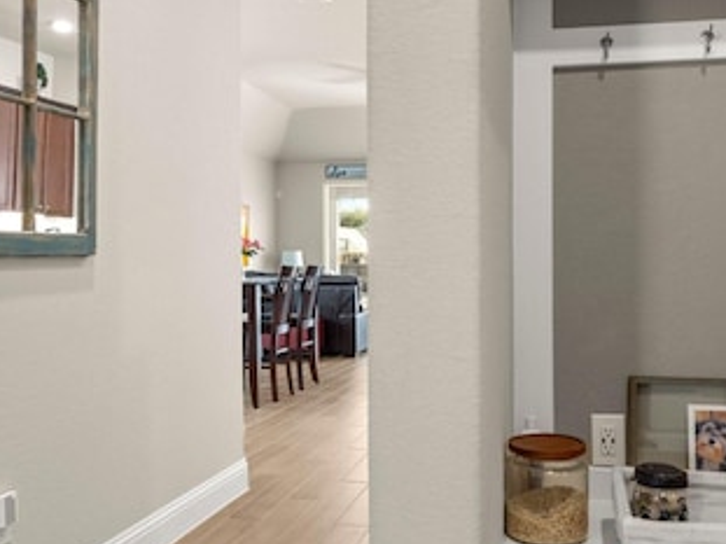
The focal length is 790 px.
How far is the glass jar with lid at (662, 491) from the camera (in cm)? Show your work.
Edge pixels: (657, 461), (657, 521)
Physical size: about 9.7 cm
Apparent size = 521 - 461 = 60 px
Depth = focal length * physical size / apparent size = 790 * 9.7 / 60 = 127.7 cm
